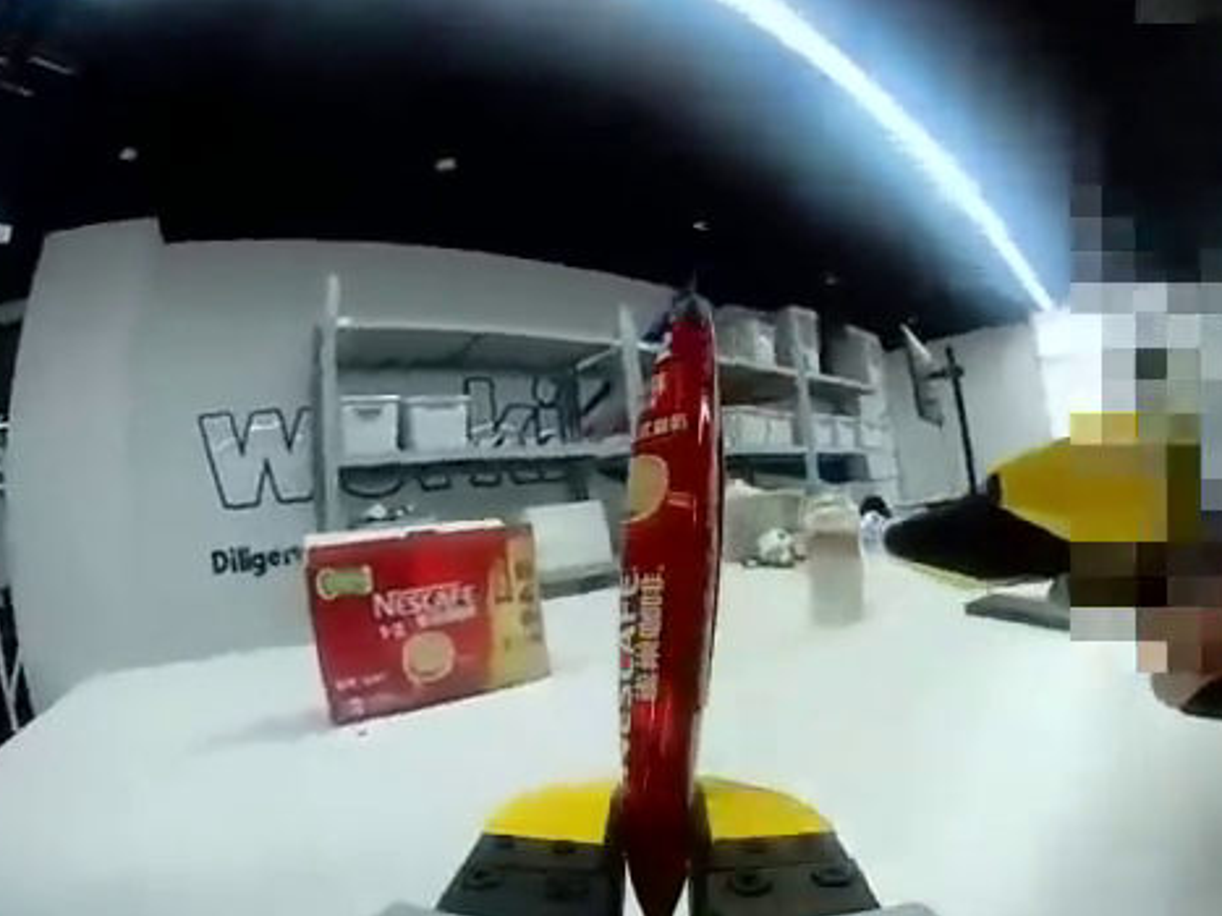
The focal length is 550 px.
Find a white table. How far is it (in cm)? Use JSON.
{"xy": [252, 810], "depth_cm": 25.7}
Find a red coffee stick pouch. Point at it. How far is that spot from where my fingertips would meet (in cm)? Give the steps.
Where the fingertips would meet: pixel (666, 740), depth: about 12.4 cm
Red coffee stick pouch: pixel (668, 600), depth: about 10.2 cm
Forward = object depth - fingertip depth = 10.2 - 12.4 = -2.2 cm
Right of the fingertips: about 0.1 cm
Down from the fingertips: about -3.7 cm
Distance = sqrt(forward^2 + right^2 + down^2) = sqrt((-2.2)^2 + 0.1^2 + (-3.7)^2) = 4.3 cm
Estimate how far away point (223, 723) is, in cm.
41.7
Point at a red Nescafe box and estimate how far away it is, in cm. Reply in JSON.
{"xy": [419, 616], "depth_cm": 49.1}
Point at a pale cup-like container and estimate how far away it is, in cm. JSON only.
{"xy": [838, 563], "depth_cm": 69.7}
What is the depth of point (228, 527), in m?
1.922
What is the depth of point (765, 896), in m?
0.066
